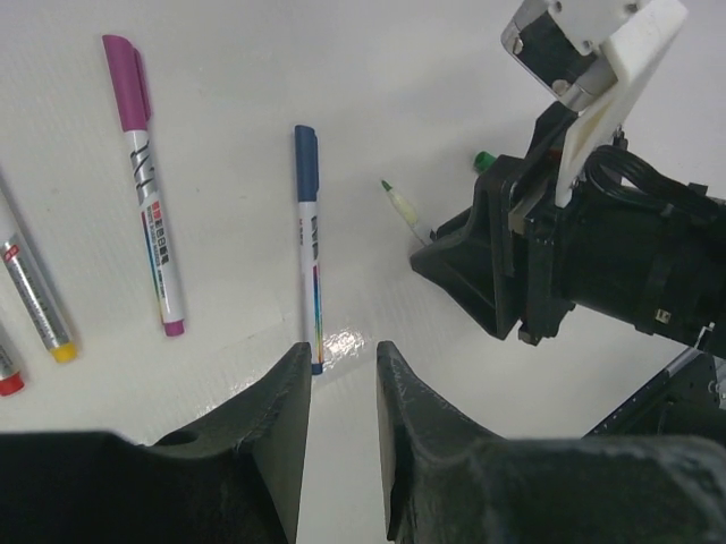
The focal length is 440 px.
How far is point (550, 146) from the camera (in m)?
0.181
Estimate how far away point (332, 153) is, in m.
0.260
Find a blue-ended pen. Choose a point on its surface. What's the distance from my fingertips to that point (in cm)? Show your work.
Where the fingertips would meet: pixel (344, 350), depth ≈ 14.8 cm
Blue-ended pen: pixel (306, 141), depth ≈ 24.2 cm
Ahead = object depth - fingertip depth = 24.2 - 14.8 = 9.4 cm
Right of the fingertips ≈ -2.6 cm
Down from the fingertips ≈ -9.9 cm
Straight-line distance = sqrt(ahead^2 + right^2 + down^2) = sqrt(9.4^2 + (-2.6)^2 + (-9.9)^2) = 13.9 cm
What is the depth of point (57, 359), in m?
0.196
